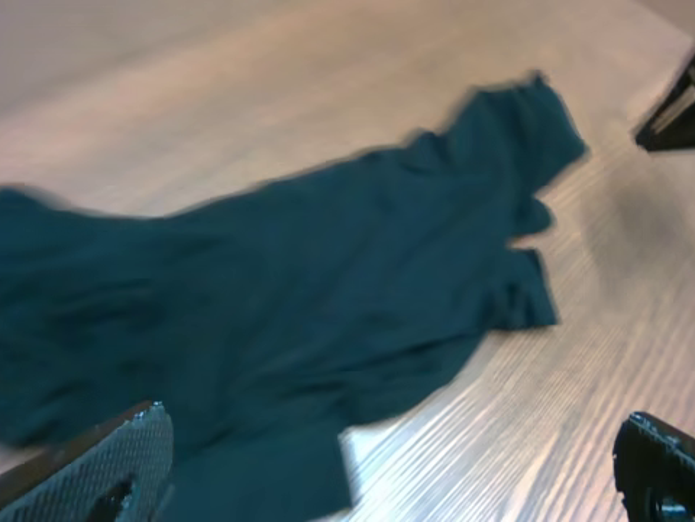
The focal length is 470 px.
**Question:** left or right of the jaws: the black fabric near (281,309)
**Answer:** left

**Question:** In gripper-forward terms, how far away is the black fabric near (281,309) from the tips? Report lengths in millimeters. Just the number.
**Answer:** 234

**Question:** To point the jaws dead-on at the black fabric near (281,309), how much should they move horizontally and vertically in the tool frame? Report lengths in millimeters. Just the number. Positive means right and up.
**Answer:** -87, -117

